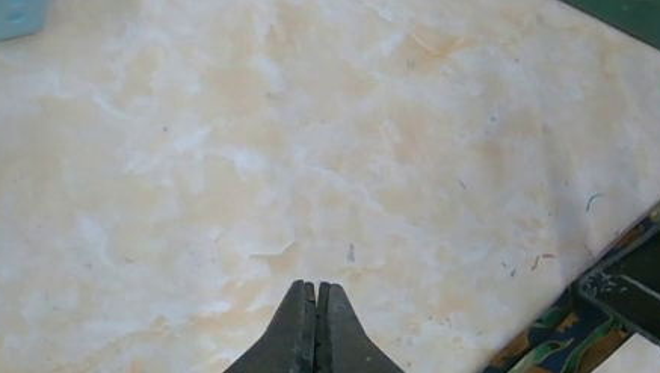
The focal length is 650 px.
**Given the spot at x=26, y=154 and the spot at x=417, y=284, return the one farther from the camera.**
the spot at x=417, y=284

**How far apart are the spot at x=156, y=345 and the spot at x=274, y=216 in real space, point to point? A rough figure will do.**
around 90 mm

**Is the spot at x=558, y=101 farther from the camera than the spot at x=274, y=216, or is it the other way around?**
the spot at x=558, y=101

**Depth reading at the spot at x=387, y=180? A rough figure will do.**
around 382 mm

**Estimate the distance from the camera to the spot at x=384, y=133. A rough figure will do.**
around 392 mm

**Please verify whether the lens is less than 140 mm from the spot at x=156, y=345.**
no

